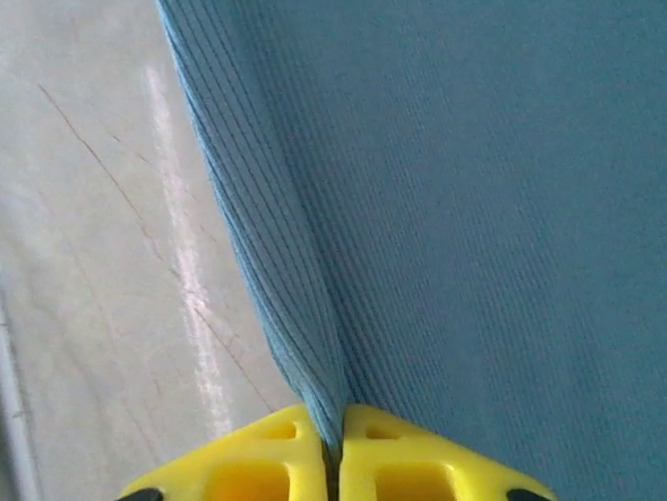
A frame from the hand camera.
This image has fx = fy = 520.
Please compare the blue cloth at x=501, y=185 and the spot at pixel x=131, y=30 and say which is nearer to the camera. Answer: Closer: the blue cloth at x=501, y=185
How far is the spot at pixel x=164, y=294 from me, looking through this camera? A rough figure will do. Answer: 6 inches or so.
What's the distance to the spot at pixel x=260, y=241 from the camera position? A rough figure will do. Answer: About 3 inches from the camera.
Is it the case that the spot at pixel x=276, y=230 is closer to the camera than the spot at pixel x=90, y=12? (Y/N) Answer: Y
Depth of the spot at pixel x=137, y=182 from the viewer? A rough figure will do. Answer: Estimated at 6 inches.
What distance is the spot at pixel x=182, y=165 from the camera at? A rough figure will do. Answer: It's roughly 6 inches from the lens.
